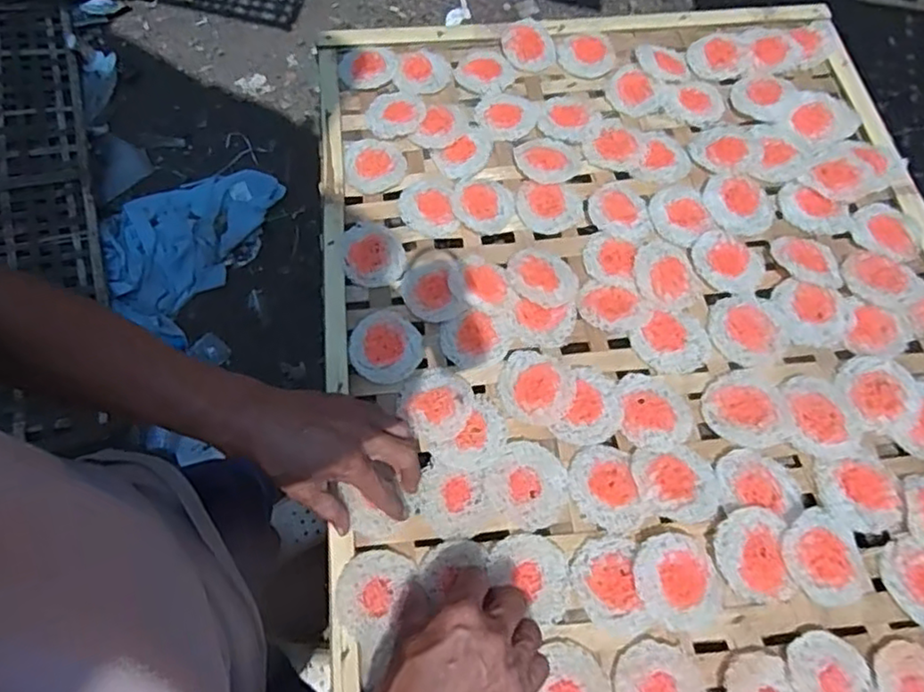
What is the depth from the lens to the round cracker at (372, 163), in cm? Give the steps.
Edges: (344, 166), (407, 166)
Actual size parallel to the image plane ≈ 6.8 cm
Size in the image = 407 − 344 = 63 px
Focal length ≈ 650 px
Depth = focal length × actual size ÷ size in the image = 650 × 6.8 ÷ 63 = 70.2 cm
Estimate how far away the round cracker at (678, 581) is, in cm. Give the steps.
Edges: (677, 531), (677, 632)
Actual size parallel to the image plane ≈ 7.9 cm
Size in the image = 632 − 531 = 101 px
Depth = focal length × actual size ÷ size in the image = 650 × 7.9 ÷ 101 = 50.8 cm
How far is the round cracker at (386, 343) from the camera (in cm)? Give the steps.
Edges: (386, 309), (386, 386)
Actual size parallel to the image plane ≈ 7.2 cm
Size in the image = 386 − 309 = 77 px
Depth = focal length × actual size ÷ size in the image = 650 × 7.2 ÷ 77 = 60.8 cm
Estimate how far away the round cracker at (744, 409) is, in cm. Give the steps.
Edges: (701, 409), (784, 409)
Actual size parallel to the image plane ≈ 7.1 cm
Size in the image = 784 − 701 = 83 px
Depth = focal length × actual size ÷ size in the image = 650 × 7.1 ÷ 83 = 55.6 cm
